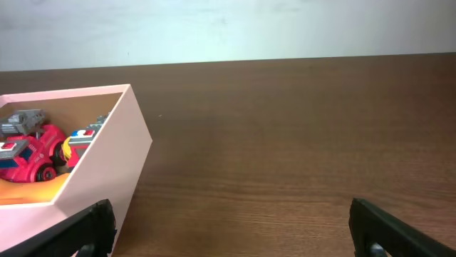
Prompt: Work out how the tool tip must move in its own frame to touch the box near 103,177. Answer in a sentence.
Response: The TCP reaches the box near 103,177 after a tool-frame translation of 12.5 centimeters to the left, 7.2 centimeters down and 11.9 centimeters forward.

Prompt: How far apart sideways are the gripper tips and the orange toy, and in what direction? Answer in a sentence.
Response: It's 22.2 centimeters to the left.

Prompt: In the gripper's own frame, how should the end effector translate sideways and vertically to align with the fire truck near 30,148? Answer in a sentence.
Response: It's 23.9 centimeters to the left and 6.8 centimeters down.

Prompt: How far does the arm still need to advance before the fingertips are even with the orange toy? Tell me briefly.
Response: Approximately 11.9 centimeters.

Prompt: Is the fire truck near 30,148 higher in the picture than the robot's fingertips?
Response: Yes.

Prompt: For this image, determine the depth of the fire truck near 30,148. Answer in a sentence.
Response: It's about 27.9 centimeters away.

